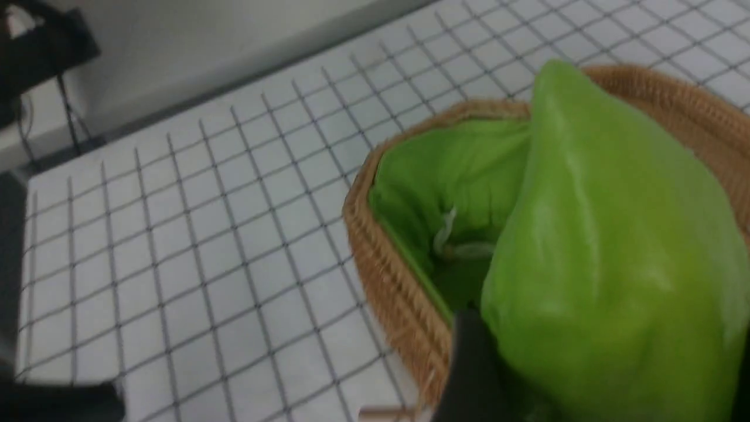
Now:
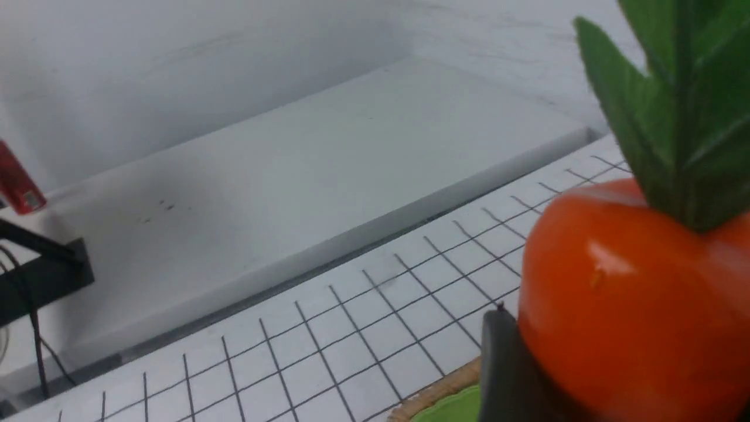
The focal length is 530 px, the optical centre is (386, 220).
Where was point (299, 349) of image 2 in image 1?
[297, 119]
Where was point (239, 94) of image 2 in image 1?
out of view
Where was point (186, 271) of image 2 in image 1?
[188, 48]
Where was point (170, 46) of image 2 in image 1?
out of view
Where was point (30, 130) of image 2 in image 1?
out of view
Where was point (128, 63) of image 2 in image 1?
out of view
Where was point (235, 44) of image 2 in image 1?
out of view
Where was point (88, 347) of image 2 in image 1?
[111, 112]
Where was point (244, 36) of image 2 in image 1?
out of view
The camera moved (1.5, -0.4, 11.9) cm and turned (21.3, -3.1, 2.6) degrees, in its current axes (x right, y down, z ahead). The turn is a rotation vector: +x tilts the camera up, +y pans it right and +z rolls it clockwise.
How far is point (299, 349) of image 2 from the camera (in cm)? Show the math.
Same point in image 1: (297, 119)
Lens distortion: small
Without the rotation = (297, 119) rotated by (-21.3, 3.1, -2.6) degrees = (327, 322)
Disparity in x = 327 - 299 = 28 px
Pixels from centre = 327 - 386 = -59 px
Depth = (focal length × move right - pixels from centre × move ahead) / disparity = (530 × 1.5 - (-59) × 11.9) / 28 = (795 - (-702.1)) / 28 = 1497.1 / 28 = 53.5 cm
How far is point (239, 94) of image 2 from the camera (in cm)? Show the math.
Same point in image 1: out of view, so can't triangulate
Estimated depth ≈ 108.0 cm
